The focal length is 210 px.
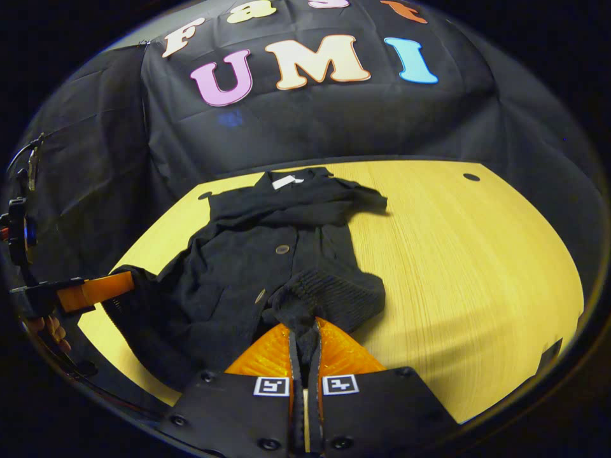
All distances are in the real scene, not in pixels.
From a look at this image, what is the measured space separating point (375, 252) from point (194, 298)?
0.278 m

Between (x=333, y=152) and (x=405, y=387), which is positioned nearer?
(x=405, y=387)

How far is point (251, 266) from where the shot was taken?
0.993 feet

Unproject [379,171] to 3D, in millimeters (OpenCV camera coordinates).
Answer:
(212, -191, 559)

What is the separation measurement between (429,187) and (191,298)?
548mm

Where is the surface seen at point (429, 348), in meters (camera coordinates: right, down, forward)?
(0.135, 0.137, 0.158)

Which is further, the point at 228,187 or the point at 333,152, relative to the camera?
the point at 333,152

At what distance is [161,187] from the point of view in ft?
2.920

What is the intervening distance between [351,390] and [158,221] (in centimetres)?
67.9

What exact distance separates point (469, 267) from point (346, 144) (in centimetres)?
70.2

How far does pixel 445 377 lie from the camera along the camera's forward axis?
120 millimetres

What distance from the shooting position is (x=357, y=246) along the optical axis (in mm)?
315

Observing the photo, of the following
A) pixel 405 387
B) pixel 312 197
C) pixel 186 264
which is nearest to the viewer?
pixel 405 387

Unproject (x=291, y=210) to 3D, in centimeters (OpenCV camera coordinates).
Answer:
(-2.4, -3.8, 36.5)

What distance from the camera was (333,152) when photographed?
0.805m

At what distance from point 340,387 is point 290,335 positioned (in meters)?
0.061

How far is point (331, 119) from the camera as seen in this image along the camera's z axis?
710 millimetres

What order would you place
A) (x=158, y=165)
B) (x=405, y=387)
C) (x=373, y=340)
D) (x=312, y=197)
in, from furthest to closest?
1. (x=158, y=165)
2. (x=312, y=197)
3. (x=373, y=340)
4. (x=405, y=387)

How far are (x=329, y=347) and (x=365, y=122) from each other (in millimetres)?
836

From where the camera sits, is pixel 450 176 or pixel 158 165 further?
pixel 158 165

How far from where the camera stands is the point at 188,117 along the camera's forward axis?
0.711 m

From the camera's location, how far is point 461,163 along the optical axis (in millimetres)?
550

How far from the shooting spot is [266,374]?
0.239 ft
